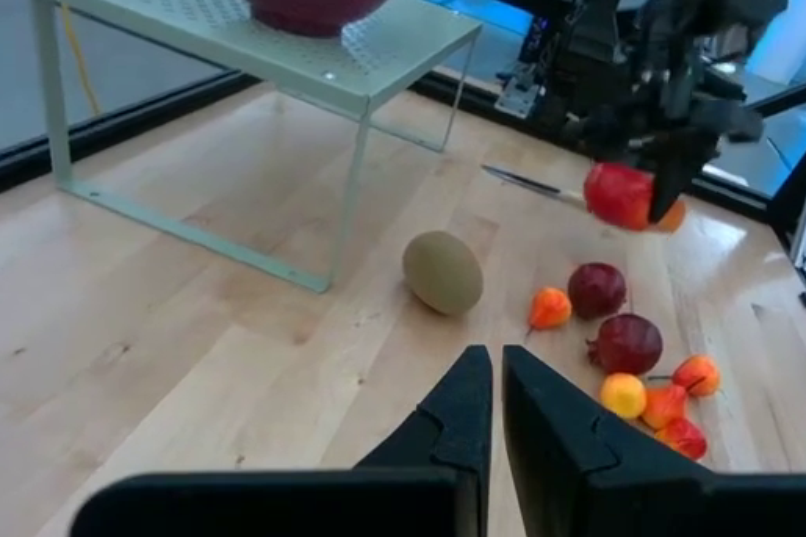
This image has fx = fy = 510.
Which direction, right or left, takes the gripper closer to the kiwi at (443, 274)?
left
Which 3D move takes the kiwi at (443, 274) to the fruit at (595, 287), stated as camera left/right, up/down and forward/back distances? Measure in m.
0.124 meters right; 0.010 meters down; 0.040 meters forward
